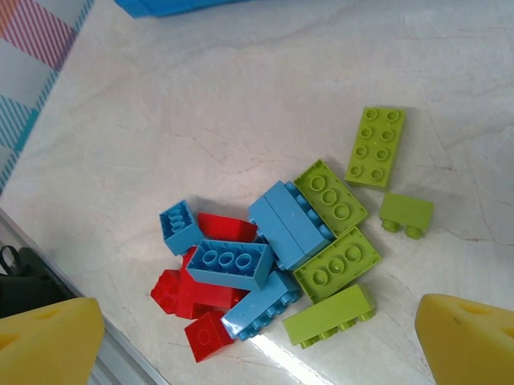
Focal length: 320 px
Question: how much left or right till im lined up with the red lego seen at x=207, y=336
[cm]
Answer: 4.1 cm to the left.

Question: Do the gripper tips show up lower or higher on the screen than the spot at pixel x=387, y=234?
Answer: Lower.

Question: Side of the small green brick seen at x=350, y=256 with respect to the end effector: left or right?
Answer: Right.

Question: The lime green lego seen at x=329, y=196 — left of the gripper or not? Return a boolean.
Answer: False

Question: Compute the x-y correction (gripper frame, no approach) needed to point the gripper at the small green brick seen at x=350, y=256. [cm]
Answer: 7.4 cm to the right / 8.0 cm down.

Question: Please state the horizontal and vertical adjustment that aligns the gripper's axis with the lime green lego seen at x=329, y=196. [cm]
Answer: 6.2 cm to the right / 4.7 cm down.

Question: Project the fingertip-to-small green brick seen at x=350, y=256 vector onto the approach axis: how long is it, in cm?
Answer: 13.2 cm.

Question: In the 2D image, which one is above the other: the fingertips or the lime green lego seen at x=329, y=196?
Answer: The lime green lego seen at x=329, y=196.

